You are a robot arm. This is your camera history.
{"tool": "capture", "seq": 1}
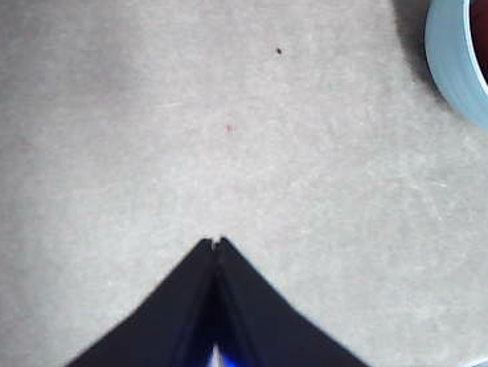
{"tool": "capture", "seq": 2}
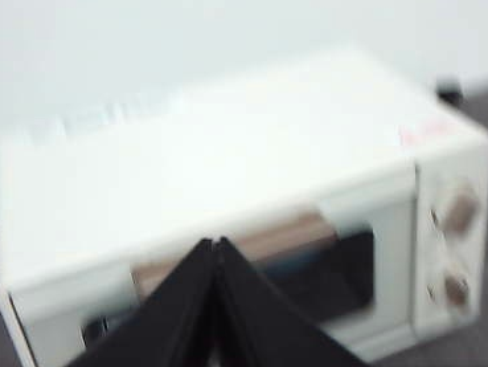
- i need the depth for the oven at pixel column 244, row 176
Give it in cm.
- I'd say 43.9 cm.
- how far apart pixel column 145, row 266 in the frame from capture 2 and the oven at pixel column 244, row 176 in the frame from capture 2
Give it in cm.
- Best guess: 9.8 cm.
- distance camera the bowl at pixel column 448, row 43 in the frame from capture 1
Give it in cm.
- Its depth is about 29.0 cm.
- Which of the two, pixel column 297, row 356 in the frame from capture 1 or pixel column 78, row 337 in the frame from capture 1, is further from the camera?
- Pixel column 78, row 337 in the frame from capture 1, by depth.
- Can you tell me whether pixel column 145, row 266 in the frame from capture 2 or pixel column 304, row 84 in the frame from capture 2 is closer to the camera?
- Going with pixel column 145, row 266 in the frame from capture 2.
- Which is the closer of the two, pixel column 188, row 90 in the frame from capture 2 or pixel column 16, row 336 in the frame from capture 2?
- Pixel column 16, row 336 in the frame from capture 2, it seems.
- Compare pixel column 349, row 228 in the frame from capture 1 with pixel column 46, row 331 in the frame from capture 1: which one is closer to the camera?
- The nearer one is pixel column 46, row 331 in the frame from capture 1.
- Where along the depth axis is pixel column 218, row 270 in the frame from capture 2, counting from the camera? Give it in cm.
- I'd estimate 11.4 cm.
